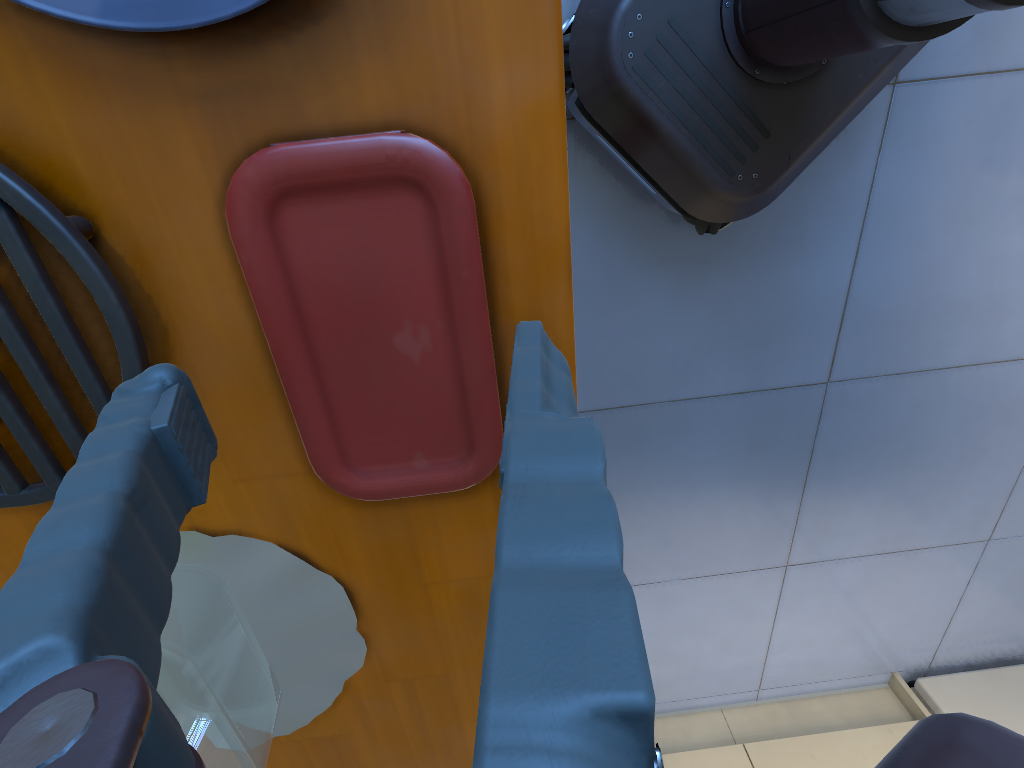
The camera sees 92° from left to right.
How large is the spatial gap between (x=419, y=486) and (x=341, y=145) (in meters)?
0.159

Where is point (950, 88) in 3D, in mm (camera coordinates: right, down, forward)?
(791, -533, 887)

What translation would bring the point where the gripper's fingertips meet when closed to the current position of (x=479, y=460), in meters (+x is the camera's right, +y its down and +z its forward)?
(-0.019, 0.047, 0.056)

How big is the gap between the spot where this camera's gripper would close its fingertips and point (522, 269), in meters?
0.054

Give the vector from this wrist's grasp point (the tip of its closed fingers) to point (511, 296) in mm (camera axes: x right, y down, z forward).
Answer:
(-3, -33, 36)

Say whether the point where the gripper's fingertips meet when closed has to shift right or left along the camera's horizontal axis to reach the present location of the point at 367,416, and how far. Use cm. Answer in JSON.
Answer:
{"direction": "left", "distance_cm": 7.2}

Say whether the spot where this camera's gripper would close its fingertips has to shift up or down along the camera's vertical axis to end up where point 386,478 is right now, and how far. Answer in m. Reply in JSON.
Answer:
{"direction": "down", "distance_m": 0.056}

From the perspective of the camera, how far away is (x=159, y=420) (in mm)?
146

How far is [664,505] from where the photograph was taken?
1.289 metres

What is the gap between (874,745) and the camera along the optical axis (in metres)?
1.527

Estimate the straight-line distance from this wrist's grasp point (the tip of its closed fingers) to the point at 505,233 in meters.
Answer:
0.063

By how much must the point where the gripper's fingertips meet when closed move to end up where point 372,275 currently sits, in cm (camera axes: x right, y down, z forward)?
(-6.1, -3.8, 1.4)

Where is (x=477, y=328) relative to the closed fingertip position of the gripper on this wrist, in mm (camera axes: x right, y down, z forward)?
(-18, -17, 24)

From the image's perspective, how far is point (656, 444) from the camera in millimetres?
1198

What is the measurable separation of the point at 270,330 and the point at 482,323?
91 millimetres

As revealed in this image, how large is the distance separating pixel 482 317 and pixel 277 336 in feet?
0.292

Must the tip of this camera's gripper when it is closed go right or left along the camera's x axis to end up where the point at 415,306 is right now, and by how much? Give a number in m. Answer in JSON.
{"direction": "left", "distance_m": 0.045}

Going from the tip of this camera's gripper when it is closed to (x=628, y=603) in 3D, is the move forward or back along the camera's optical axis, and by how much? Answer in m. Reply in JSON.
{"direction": "back", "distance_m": 0.122}

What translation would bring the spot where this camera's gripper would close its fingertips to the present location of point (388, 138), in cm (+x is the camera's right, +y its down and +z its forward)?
(-4.8, -8.3, -1.2)

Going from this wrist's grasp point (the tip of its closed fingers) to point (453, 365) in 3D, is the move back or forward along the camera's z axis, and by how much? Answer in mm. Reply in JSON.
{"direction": "forward", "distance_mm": 35}
